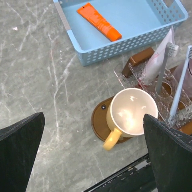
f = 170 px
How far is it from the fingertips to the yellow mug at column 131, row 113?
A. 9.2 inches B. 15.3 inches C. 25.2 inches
A
